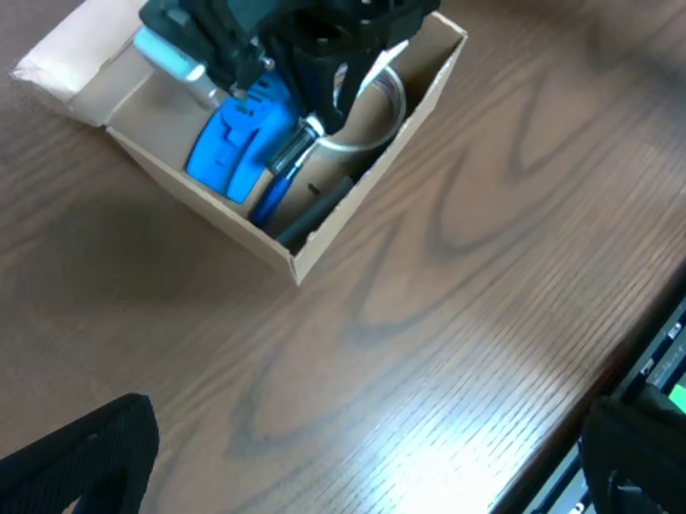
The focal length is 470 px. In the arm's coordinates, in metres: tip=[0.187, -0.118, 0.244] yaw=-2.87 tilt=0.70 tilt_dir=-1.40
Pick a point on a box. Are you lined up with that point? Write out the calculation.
Box: pixel (83, 70)
Spot straight below the gripper: (332, 387)
Error right in the picture ≈ -0.206 m
Error up in the picture ≈ 0.240 m
Picture right, in the arm's axes = (cos(yaw), sin(yaw)) = (cos(-2.87), sin(-2.87)) = (-0.963, -0.268)
Picture up, in the arm's axes = (-sin(yaw), cos(yaw)) = (0.268, -0.963)
Move = error right × picture right + error up × picture up = -0.206 × (-0.963, -0.268) + 0.240 × (0.268, -0.963) = (0.263, -0.176) m
Target = tip + move = (0.187, -0.118) + (0.263, -0.176) = (0.450, -0.294) m
Distance to move = √(0.263² + (-0.176)²) = 0.316 m
Lined up (within 0.02 m)? 0.316 ≥ 0.02, so no
